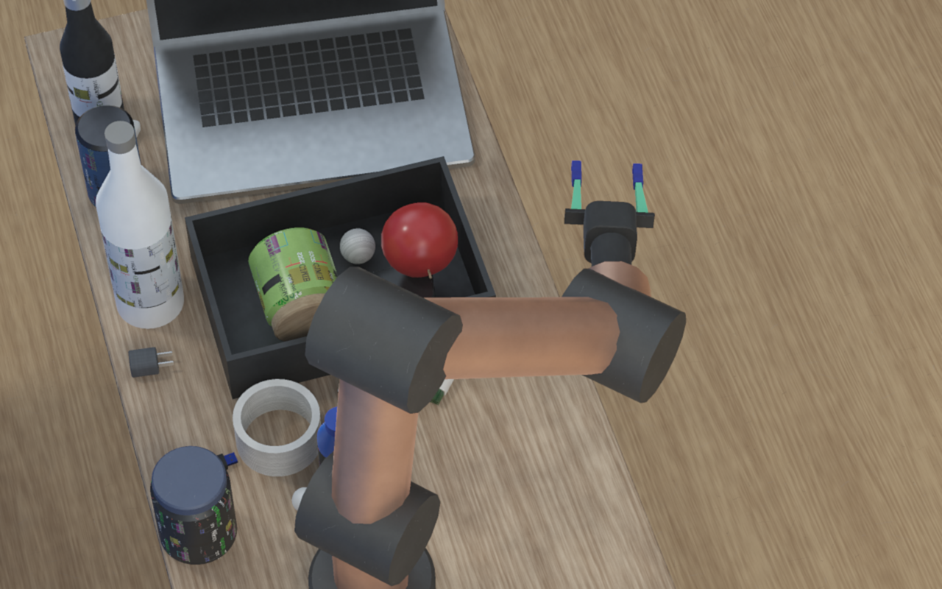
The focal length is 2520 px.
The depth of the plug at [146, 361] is 2.74 m.
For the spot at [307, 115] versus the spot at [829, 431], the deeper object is the spot at [829, 431].
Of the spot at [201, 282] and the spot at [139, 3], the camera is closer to the spot at [201, 282].
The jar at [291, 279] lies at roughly 2.70 m from the camera.
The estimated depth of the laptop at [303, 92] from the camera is 2.98 m.
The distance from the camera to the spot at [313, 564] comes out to 2.59 m.
